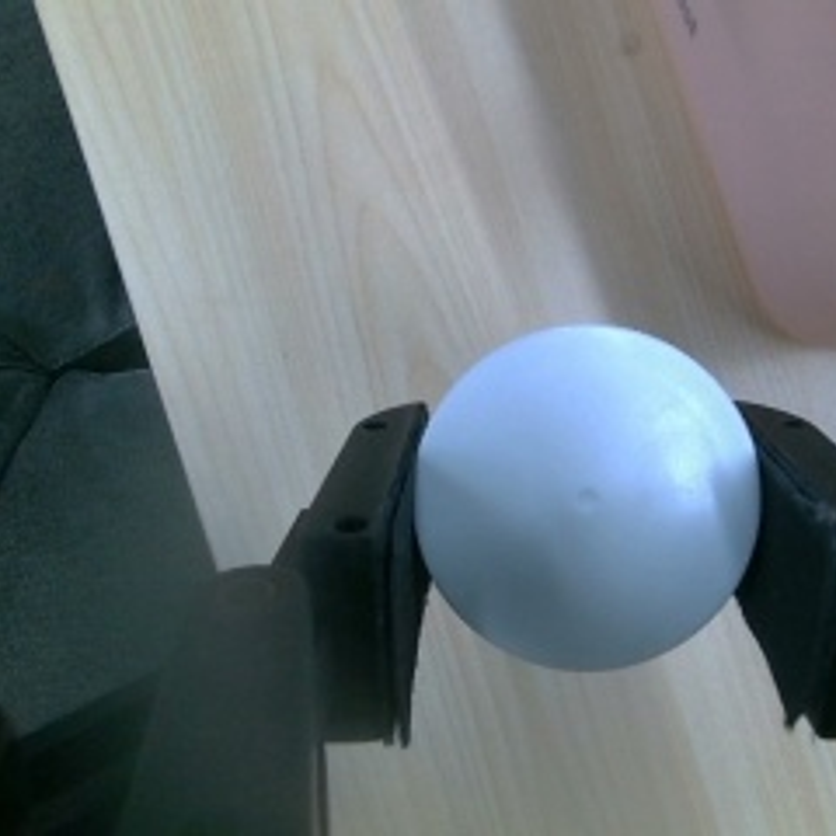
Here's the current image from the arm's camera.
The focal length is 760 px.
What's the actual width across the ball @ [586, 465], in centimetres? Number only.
4.0
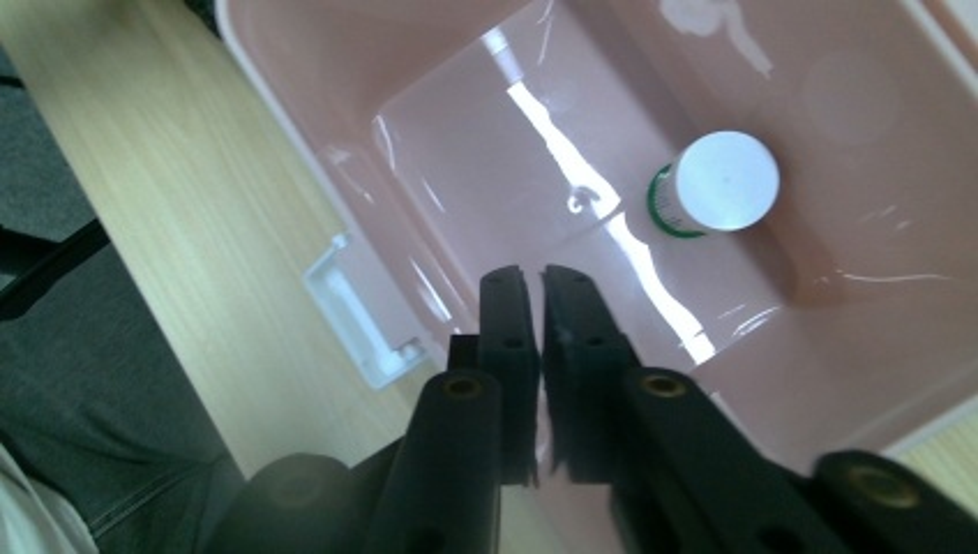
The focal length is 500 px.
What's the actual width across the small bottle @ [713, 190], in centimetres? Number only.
3.8
